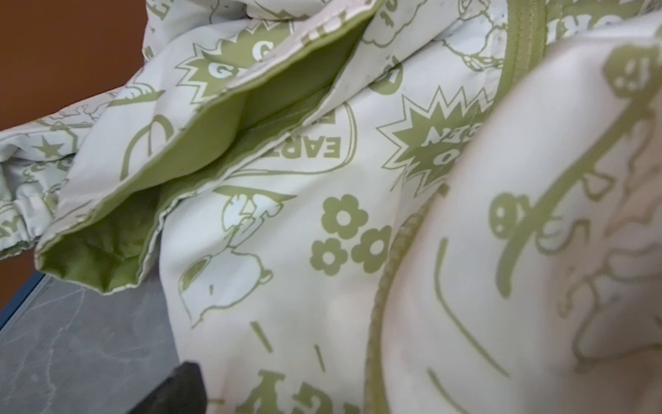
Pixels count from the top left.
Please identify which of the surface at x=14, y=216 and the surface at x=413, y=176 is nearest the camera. surface at x=413, y=176
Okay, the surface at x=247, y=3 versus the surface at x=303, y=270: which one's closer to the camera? surface at x=303, y=270
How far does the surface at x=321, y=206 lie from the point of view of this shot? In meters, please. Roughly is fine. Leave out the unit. 0.16
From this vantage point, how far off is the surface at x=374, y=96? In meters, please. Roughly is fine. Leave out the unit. 0.16
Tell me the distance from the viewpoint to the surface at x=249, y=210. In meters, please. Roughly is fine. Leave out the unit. 0.16
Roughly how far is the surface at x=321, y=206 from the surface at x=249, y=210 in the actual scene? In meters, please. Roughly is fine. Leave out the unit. 0.03
